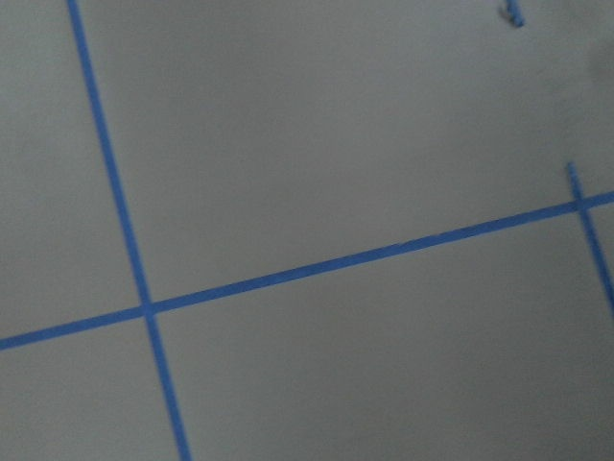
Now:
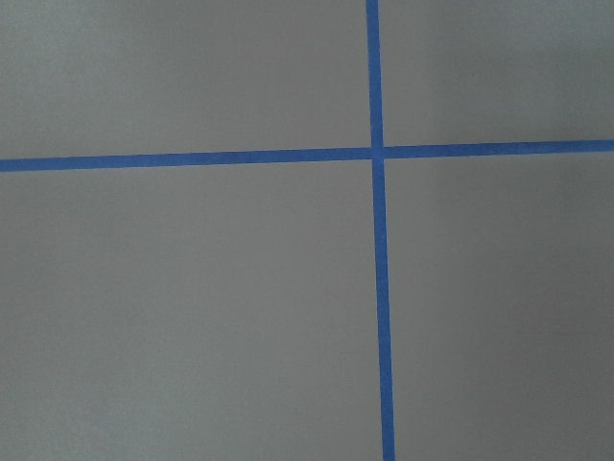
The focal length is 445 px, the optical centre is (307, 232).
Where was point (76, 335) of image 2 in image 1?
out of view
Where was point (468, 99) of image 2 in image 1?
[222, 243]
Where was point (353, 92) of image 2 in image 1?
[118, 258]
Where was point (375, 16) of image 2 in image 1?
[126, 187]
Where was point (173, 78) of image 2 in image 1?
out of view
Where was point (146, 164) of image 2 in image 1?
out of view
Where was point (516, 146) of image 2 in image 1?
[274, 276]
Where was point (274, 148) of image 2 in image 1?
[56, 323]
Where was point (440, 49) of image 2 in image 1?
[189, 204]
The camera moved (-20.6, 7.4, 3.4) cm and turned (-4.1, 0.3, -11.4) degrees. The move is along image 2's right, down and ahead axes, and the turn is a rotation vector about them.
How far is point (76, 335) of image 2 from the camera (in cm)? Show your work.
Match in image 1: out of view, so can't triangulate
Depth by eye ≈ 36.0 cm
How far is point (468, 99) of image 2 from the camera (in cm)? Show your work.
Match in image 1: (222, 243)
Lens distortion: small
Without the rotation = (222, 243) rotated by (4.1, -0.3, 11.4) degrees = (222, 194)
Shift in x = 222 − 468 = -246 px
Pixels from centre = 222 − 307 = -85 px
Depth = (focal length × move right − pixels from centre × move ahead) ÷ shift = (445 × (-20.6) − (-85) × 3.4) ÷ (-246) = (-9167 − (-289)) ÷ (-246) = -8878 ÷ (-246) = 36.1 cm
